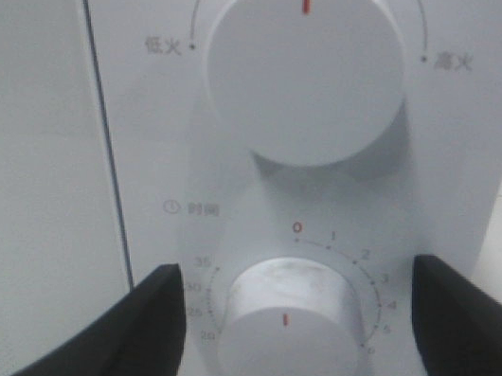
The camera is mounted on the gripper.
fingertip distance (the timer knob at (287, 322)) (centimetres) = 1
